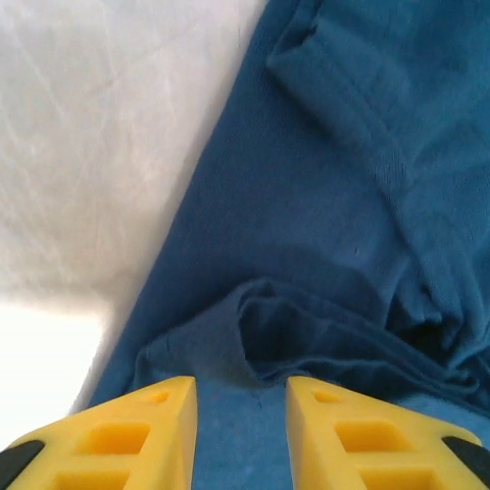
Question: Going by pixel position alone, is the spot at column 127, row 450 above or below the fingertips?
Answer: below

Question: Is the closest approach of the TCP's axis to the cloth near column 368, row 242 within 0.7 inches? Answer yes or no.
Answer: no

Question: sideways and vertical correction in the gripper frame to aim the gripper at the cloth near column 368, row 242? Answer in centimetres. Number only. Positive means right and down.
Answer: 3.8, -2.1

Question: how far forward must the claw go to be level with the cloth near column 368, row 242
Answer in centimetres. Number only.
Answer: 4.0

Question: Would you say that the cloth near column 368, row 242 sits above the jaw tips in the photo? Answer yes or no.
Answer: yes

